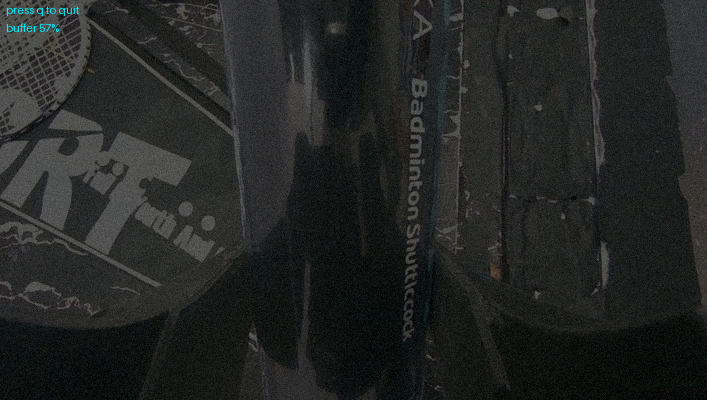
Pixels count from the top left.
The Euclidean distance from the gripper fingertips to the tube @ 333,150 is 6.6 centimeters.
